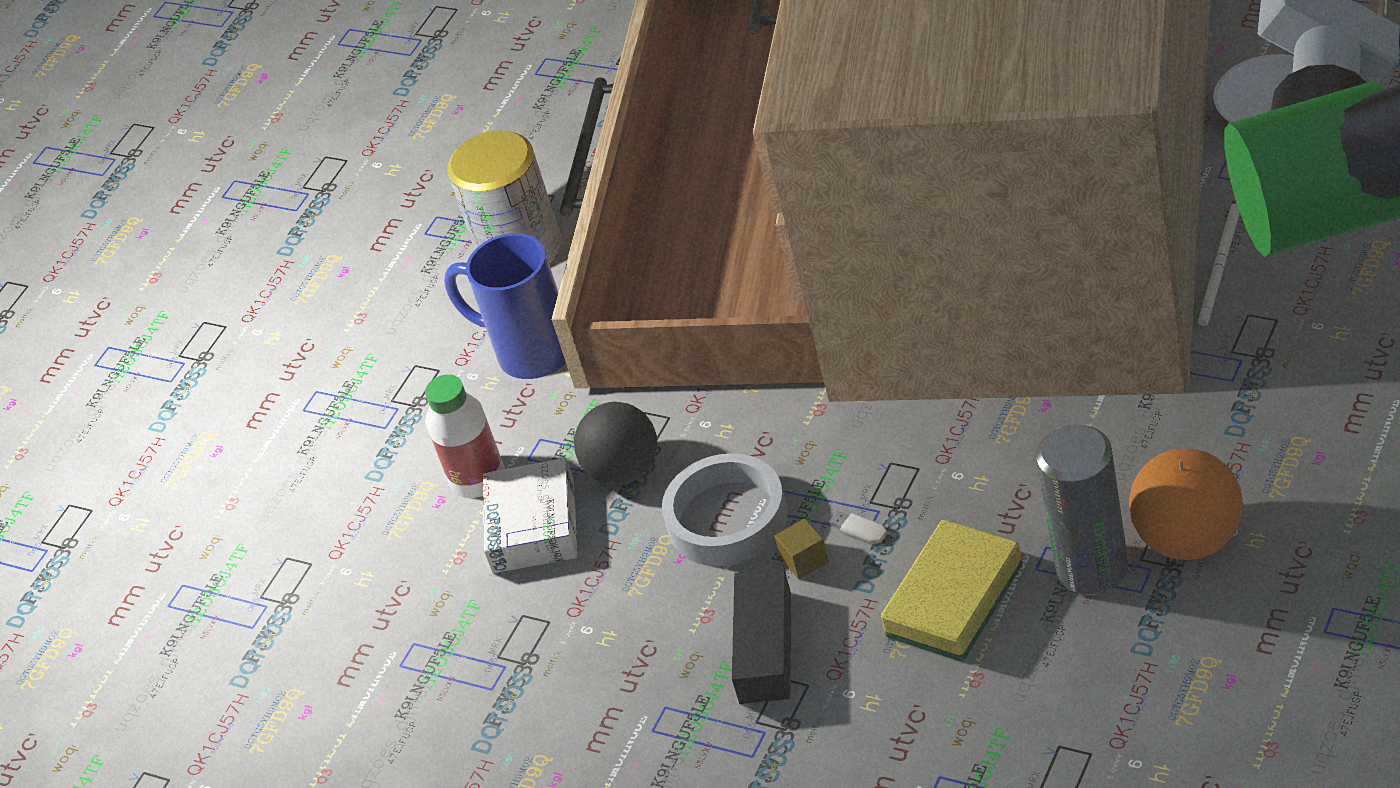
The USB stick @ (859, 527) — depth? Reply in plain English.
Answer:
2.17 metres.
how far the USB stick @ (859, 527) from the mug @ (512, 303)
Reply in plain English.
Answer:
My estimate is 0.35 metres.
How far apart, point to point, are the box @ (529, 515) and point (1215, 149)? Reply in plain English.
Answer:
It comes to 0.66 metres.
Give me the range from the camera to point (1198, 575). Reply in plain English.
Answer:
About 2.08 metres from the camera.
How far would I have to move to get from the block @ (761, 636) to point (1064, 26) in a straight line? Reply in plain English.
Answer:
0.50 metres or so.
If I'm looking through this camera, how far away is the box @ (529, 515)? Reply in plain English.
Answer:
I'd say 2.22 metres.
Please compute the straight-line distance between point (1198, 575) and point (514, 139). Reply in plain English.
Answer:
Roughly 0.70 metres in a straight line.
